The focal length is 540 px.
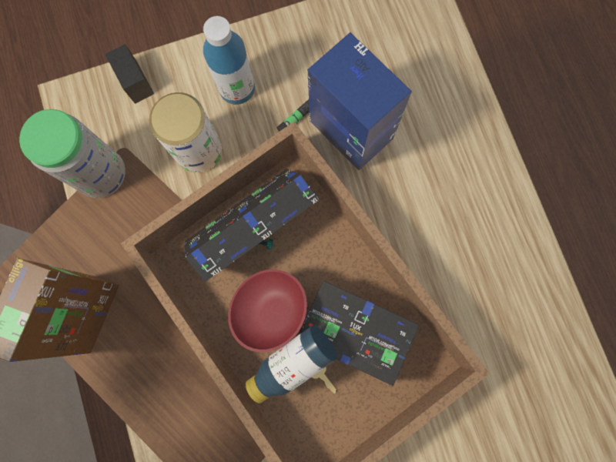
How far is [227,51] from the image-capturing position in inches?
25.26

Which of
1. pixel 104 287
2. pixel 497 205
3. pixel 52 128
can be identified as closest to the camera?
pixel 52 128

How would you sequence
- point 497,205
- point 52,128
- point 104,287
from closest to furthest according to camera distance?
point 52,128 < point 104,287 < point 497,205

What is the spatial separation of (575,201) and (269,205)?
110.1 cm

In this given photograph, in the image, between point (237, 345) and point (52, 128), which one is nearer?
point (52, 128)

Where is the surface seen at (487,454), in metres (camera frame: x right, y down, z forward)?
(0.224, 0.279, 0.678)

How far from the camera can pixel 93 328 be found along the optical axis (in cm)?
68.9

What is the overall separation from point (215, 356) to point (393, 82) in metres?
0.38

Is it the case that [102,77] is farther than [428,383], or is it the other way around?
[102,77]

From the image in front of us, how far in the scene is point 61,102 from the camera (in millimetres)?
773

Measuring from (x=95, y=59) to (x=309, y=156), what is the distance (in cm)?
112.3

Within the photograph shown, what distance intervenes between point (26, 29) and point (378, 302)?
1.41 metres

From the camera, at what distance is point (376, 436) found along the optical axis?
66.1 cm

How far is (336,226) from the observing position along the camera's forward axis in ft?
2.39

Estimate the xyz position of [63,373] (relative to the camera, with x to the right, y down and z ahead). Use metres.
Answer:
(-0.597, 0.349, 1.328)

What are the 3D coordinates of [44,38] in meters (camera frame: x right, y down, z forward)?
(-0.754, -0.552, 1.556)

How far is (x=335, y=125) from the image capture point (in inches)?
26.75

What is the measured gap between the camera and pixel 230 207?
0.74m

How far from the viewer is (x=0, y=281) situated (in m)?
0.73

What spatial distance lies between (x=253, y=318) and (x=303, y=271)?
9.9 cm

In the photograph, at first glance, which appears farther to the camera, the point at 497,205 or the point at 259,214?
the point at 497,205

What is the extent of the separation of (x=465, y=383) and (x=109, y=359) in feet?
1.46

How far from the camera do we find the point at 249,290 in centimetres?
66.5
